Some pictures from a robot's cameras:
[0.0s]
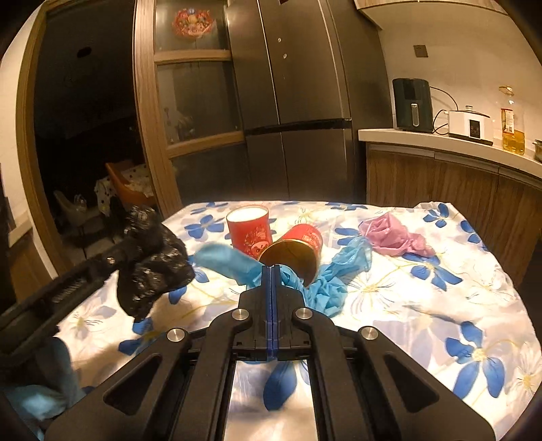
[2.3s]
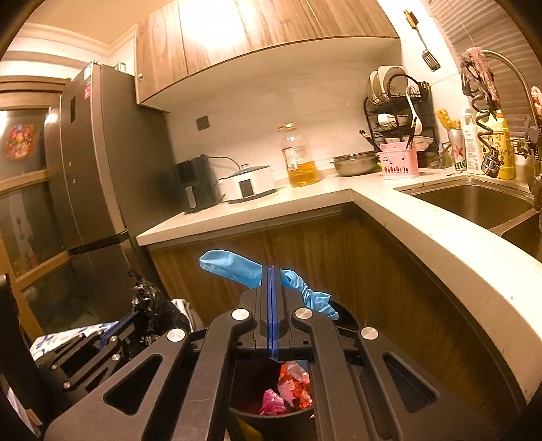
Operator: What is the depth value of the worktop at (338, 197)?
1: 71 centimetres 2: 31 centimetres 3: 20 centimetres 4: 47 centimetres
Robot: 1
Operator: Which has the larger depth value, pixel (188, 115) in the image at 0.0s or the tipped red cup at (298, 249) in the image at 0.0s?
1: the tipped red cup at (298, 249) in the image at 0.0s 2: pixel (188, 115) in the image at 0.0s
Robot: 2
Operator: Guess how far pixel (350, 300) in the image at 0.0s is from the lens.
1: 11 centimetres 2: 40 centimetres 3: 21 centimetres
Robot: 3
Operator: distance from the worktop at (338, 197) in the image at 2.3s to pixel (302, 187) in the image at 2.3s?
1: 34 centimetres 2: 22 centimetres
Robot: 1
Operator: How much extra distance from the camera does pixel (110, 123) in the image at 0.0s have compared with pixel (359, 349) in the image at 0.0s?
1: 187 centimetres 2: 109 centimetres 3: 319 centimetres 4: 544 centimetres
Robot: 1
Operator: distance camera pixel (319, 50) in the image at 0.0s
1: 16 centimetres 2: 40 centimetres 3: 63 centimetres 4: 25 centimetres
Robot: 3
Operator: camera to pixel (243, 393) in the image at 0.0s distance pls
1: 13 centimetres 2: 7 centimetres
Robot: 1
